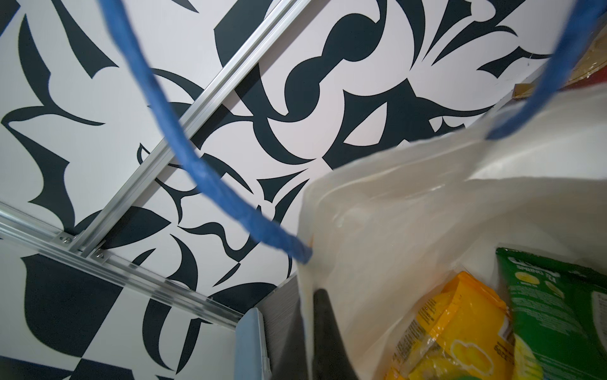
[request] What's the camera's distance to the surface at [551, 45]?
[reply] About 44.8 centimetres from the camera.
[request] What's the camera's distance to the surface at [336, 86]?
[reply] About 39.9 centimetres from the camera.
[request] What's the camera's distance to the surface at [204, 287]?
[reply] About 52.3 centimetres from the camera.
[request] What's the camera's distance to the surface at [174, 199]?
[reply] About 41.5 centimetres from the camera.
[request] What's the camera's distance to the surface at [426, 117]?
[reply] About 46.3 centimetres from the camera.
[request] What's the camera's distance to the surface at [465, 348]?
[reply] About 20.5 centimetres from the camera.
